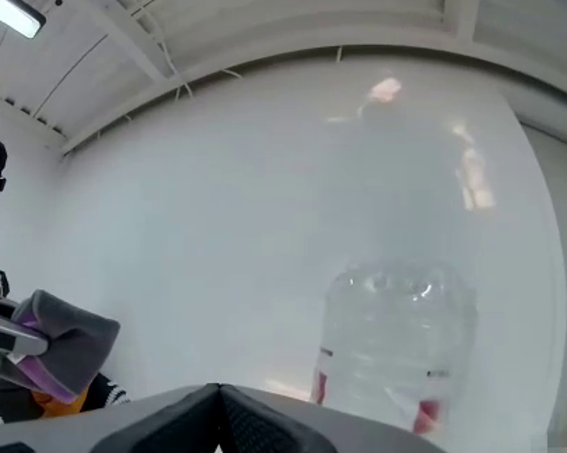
Q1. Distance of the cloth at <60, 336> from the lens? Use m.
A1. 0.129

Q2. What is the true 3D distance from the cloth at <60, 336> to the point at <104, 369>? Use m.
A2. 1.121

Q3. From where this photo was taken, how far away is the point at <373, 290>? Use m.
A3. 0.347

Q4. What distance is the point at <410, 165> from the camera at? Use m.
A4. 0.868

Q5. Is it more than 0.5 m from the camera to the point at <172, 375>?
A5. Yes.

